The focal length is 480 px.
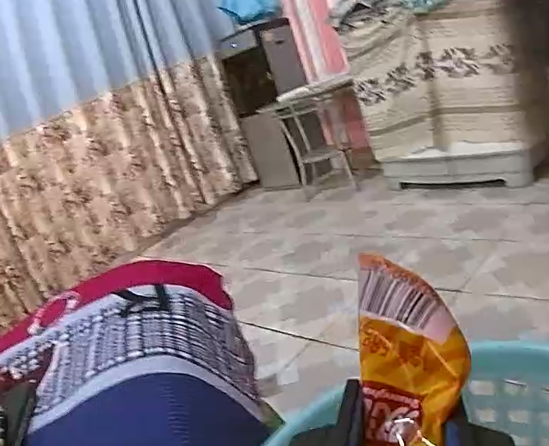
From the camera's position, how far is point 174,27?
2.88 m

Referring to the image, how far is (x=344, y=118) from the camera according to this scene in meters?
2.66

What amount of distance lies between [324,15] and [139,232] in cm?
167.2

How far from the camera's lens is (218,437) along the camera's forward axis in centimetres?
32.5

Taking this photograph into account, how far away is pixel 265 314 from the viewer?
5.078 ft

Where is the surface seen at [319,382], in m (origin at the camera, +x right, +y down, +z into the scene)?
(0.100, 0.382, 1.110)

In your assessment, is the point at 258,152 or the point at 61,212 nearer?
the point at 61,212

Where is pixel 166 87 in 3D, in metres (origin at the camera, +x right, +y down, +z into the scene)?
(-0.702, -0.834, 2.872)

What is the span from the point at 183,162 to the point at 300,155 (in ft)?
2.46

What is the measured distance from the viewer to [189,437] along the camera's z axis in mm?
310

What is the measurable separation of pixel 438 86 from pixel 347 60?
1.554ft

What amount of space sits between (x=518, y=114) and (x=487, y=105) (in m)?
0.12

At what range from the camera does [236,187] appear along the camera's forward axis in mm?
3216

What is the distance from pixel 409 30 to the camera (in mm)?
1763

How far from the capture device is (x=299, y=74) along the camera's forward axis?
2.86 metres

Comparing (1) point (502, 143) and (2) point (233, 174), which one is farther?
(2) point (233, 174)

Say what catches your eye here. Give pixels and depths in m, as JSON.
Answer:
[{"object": "bed", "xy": [110, 441], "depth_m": 0.318}, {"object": "snack wrapper", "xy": [409, 402], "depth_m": 0.099}]

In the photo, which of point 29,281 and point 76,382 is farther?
point 29,281
